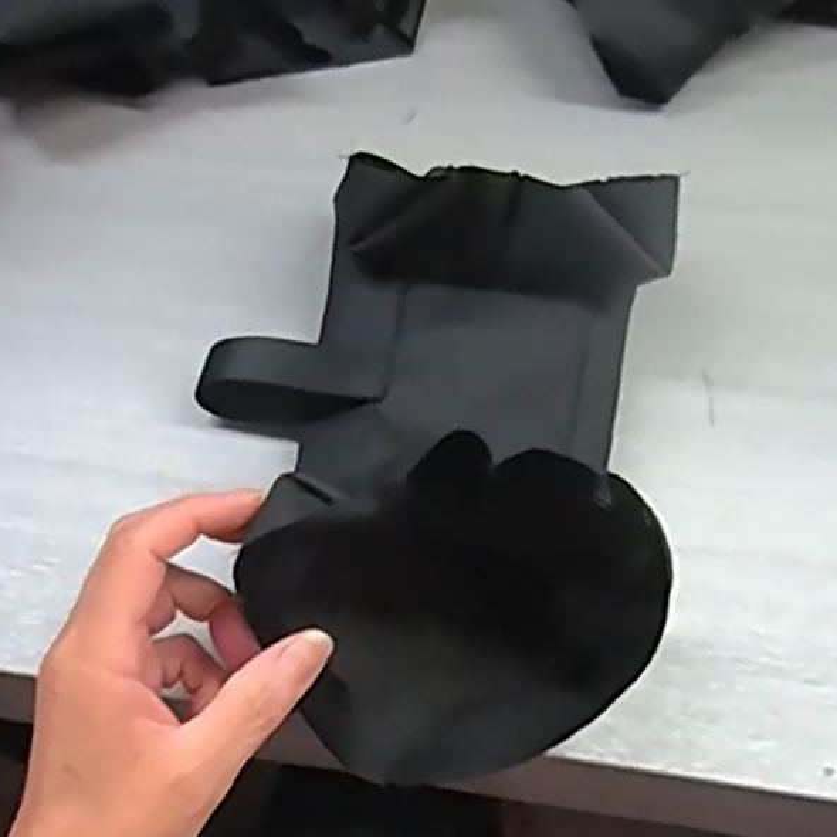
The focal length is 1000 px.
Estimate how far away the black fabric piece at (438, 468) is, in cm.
38.7
